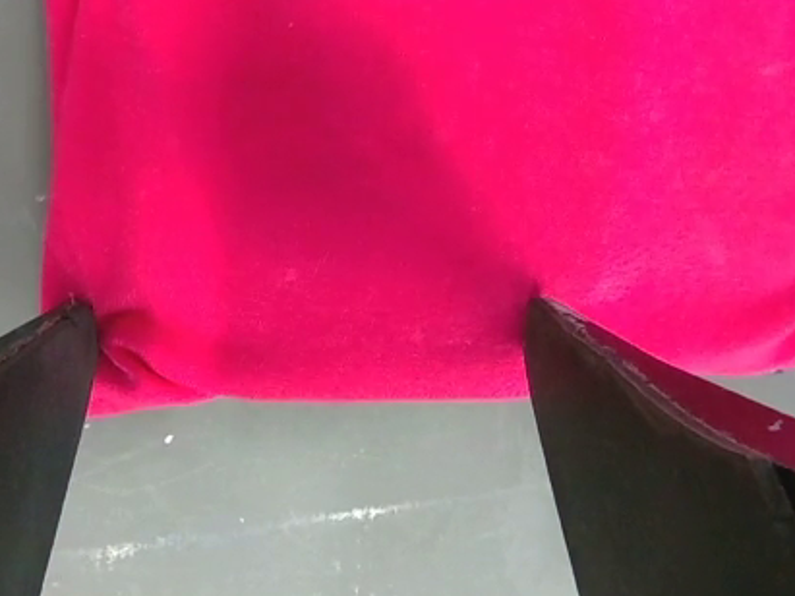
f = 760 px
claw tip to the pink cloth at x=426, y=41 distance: 5.7 cm
